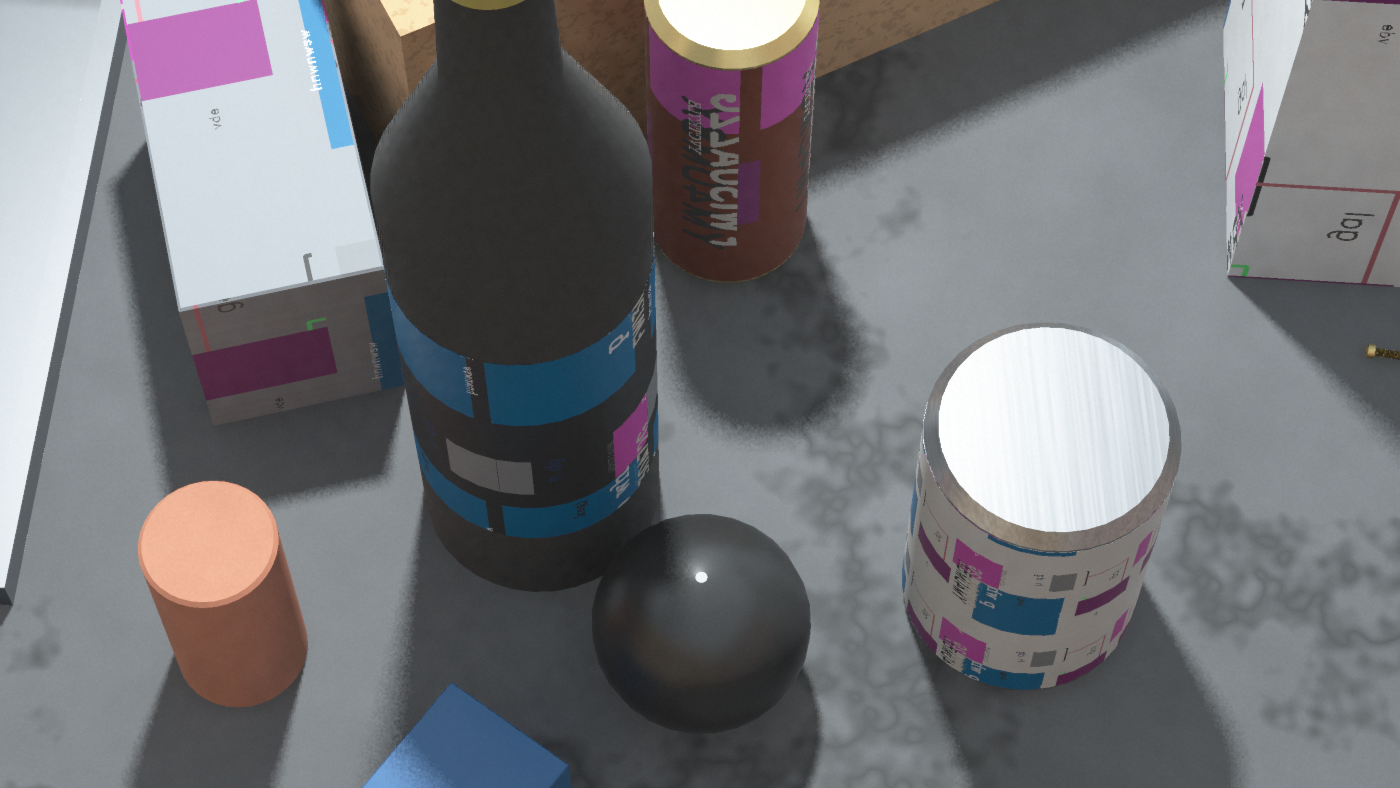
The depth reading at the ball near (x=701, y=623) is eight hundred seventy-nine millimetres.
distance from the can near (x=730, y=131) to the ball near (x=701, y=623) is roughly one hundred fifty-four millimetres
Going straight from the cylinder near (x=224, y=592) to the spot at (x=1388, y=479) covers three hundred seventy-seven millimetres.
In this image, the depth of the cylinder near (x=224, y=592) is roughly eight hundred sixty-eight millimetres.
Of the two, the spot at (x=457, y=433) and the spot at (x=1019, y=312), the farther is the spot at (x=1019, y=312).
